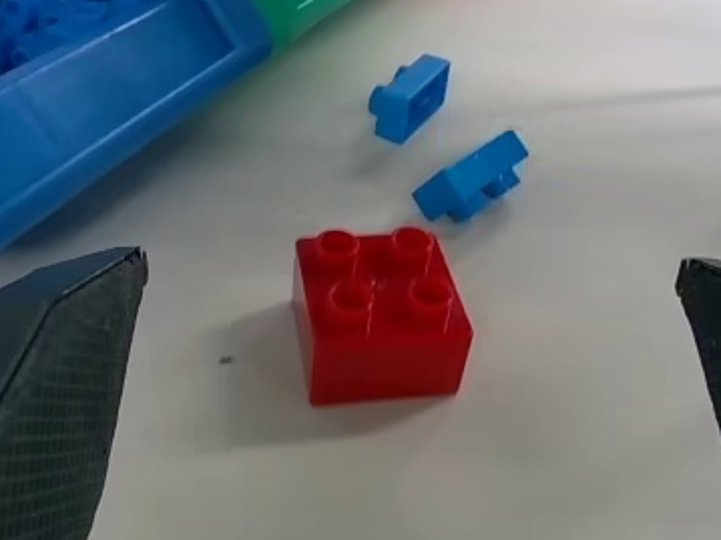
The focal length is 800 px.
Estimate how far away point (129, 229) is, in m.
0.195
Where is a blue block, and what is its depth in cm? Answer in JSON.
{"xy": [464, 187], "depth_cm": 20.1}
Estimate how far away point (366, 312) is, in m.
0.150
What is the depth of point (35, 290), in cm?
8.0
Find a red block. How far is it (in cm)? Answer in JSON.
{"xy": [384, 326], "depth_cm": 15.5}
